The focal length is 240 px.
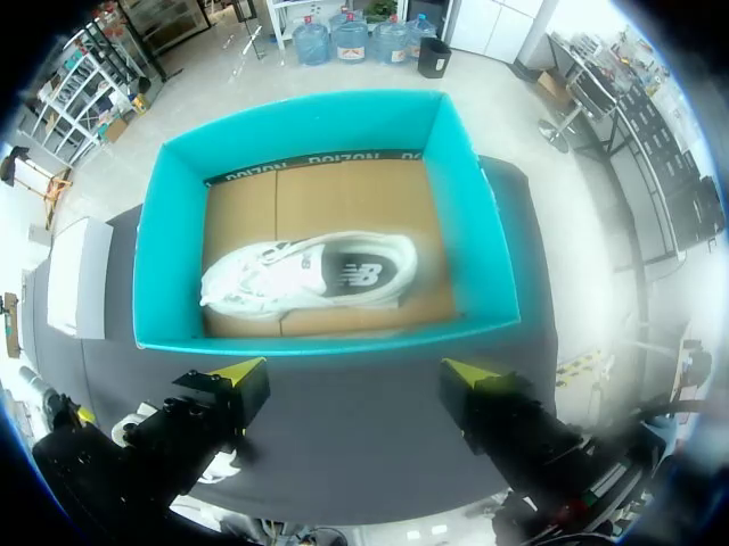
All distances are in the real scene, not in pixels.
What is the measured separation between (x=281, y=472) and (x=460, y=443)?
0.307 metres

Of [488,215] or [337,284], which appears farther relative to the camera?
[337,284]

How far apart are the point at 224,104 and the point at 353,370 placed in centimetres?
197.0

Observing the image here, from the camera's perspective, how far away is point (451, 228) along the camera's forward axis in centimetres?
31.6

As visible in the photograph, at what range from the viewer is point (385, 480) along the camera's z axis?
11.48 inches

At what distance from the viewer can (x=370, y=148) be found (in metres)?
0.339

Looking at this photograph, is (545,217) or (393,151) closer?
(393,151)

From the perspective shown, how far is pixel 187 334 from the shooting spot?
27.9cm

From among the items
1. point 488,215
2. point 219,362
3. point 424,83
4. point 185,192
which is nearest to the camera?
point 488,215

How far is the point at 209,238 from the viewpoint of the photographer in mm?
350

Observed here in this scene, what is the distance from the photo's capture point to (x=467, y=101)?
1.296m

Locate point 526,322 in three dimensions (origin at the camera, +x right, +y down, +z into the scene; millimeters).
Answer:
(287, 79, 328)

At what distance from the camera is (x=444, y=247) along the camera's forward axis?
1.124 ft

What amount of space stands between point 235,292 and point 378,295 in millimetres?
166

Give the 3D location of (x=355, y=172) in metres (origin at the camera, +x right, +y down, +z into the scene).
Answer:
(-0.002, -0.167, 0.363)

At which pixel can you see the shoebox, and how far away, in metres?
(484, 249), 0.234 metres

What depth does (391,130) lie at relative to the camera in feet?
0.977

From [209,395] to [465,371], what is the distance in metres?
0.103
